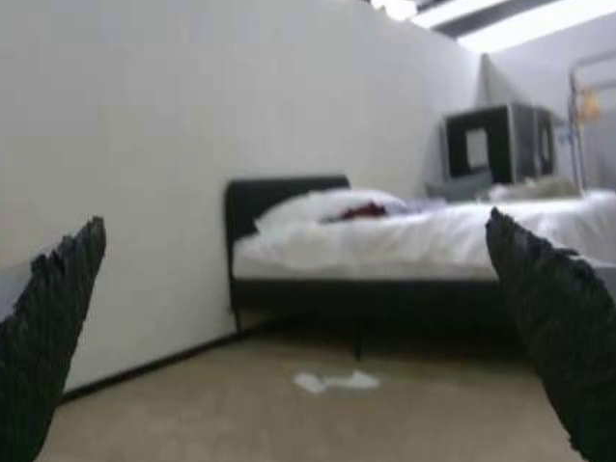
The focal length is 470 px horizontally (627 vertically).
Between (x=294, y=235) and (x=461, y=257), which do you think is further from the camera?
(x=294, y=235)

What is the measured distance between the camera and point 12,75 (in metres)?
2.10

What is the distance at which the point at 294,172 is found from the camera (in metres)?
3.62

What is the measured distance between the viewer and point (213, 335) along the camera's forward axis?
9.665ft

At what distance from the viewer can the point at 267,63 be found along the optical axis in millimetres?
3456

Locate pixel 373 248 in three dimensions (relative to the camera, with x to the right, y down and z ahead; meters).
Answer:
(0.322, 0.066, 2.410)

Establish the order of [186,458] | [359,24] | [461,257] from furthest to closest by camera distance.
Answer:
[359,24]
[461,257]
[186,458]

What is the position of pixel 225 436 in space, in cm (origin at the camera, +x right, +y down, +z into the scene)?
(-31.5, 58.6, 175.1)

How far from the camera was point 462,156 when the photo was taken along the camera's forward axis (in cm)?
549.4

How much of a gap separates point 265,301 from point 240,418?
3.493 feet

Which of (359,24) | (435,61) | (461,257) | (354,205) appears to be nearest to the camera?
(461,257)

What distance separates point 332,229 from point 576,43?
187.02 inches

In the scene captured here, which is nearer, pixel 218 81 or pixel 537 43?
pixel 218 81

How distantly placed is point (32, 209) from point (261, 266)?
131.6cm

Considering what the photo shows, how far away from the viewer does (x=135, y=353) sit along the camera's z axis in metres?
2.52

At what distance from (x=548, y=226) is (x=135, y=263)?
6.583 ft

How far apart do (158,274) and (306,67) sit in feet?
6.05

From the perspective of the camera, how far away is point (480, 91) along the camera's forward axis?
6.57m

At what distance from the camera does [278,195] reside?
341.1 centimetres

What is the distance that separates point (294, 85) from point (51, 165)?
6.449ft

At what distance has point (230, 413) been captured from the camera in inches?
76.59

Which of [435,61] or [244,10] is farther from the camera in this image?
[435,61]

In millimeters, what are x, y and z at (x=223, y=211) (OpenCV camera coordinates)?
(-562, -96, 3063)
